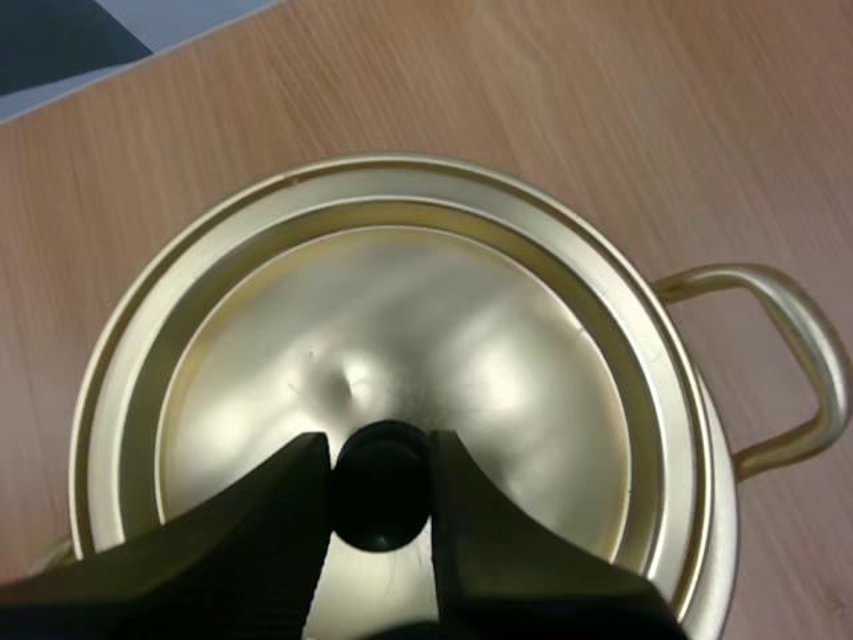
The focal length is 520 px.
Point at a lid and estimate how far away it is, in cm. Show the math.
Pixel: (356, 292)
Opposite edges: (101, 342), (698, 394)
Span in pixels = sqrt((698 - 101)**2 + (394 - 342)**2) = 599 px
Actual span ~ 16.3 cm
Distance from the camera = focal length * actual span / span in pixels = 520 * 16.3 / 599 = 14.2 cm
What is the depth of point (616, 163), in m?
0.224
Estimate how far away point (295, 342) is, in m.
0.155
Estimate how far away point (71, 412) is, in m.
0.247
